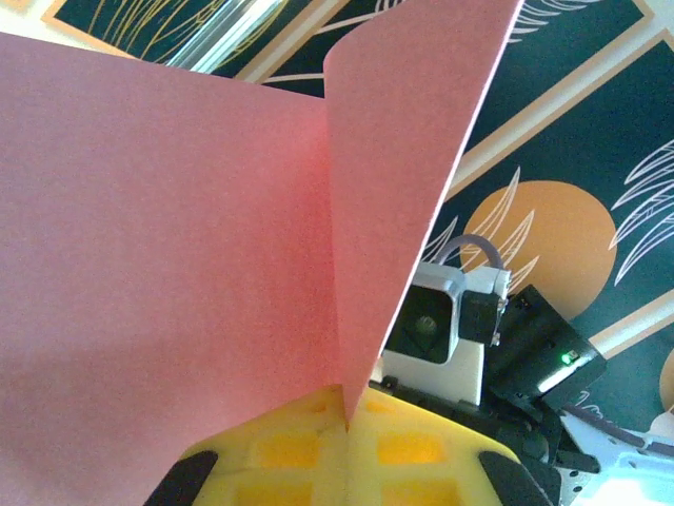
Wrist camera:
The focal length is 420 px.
I want to know how far the spot at (649,372) is from the camera. Use cm. Roughly is fine. Tell me briefly. 63 cm from the camera.
Figure out whether the spot at (40,335) or the spot at (284,411) is nearer the camera. Answer in a sentence. The spot at (284,411) sits closer.
Depth reading at the spot at (175,57) (cm)? Roughly is fine. Tell me briefly. 70 cm, roughly.
I'd like the distance from the camera to the spot at (636,132). Use cm. Roughly is fine. Answer in a sentence. The camera is 60 cm from the spot at (636,132).
Work out how far the spot at (289,81) is from the camera's viewpoint. Use cm. Roughly is fine. Tell me briefly. 71 cm from the camera.
